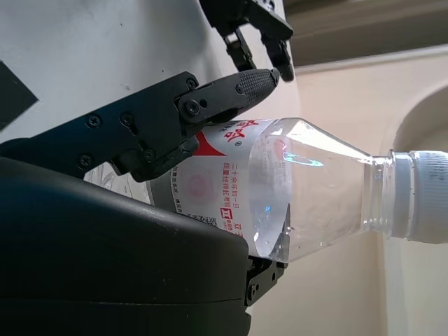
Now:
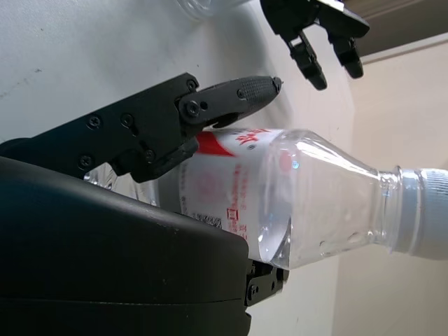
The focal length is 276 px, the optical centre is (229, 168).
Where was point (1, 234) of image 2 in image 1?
on the gripper
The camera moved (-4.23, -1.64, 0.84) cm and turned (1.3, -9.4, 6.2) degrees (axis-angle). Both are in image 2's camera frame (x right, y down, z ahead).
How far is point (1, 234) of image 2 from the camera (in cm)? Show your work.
In image 1: it moves with the camera, so can't triangulate
Estimated depth ≈ 4.7 cm
